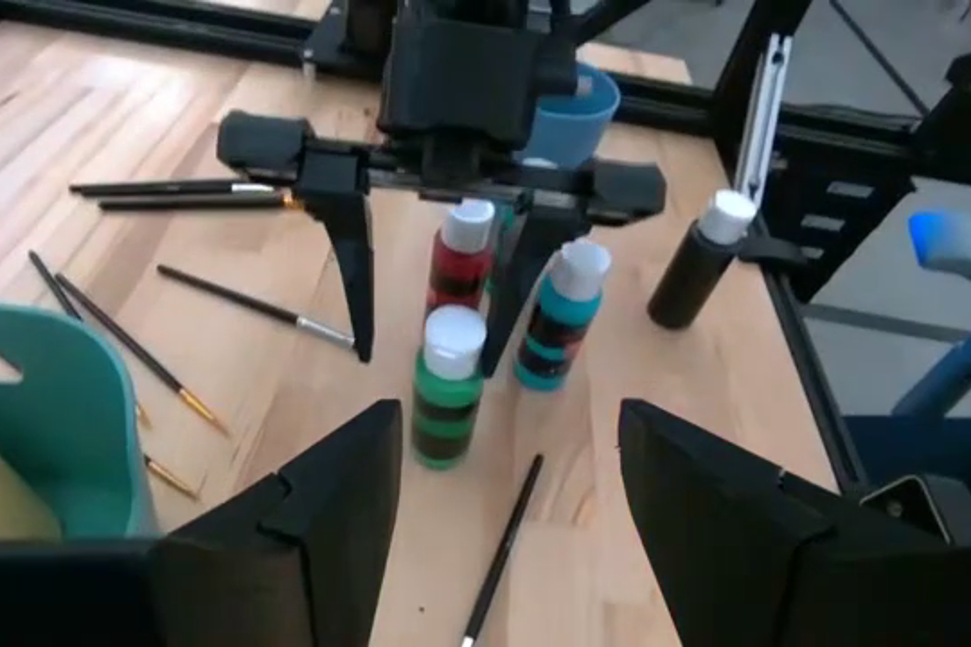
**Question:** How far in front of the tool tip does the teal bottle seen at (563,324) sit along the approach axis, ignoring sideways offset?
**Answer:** Still 7.9 inches.

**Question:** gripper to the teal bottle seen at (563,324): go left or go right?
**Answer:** Looks like right.

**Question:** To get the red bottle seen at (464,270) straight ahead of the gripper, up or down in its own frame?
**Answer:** In the tool frame, pointing straight at the red bottle seen at (464,270) requires the gripper to move down.

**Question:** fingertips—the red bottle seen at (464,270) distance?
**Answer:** About 8.7 inches from the red bottle seen at (464,270).

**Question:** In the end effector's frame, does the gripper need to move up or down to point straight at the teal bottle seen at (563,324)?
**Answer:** To aim directly at the teal bottle seen at (563,324), the end effector must shift, in its own frame, down.

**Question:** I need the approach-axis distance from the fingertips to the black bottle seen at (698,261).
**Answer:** Still 10.3 inches.

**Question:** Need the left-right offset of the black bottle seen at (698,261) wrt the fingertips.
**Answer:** That's 5.5 inches to the right.

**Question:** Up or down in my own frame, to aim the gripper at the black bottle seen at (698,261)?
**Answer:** In the tool frame, the vertical direction toward the black bottle seen at (698,261) is down.

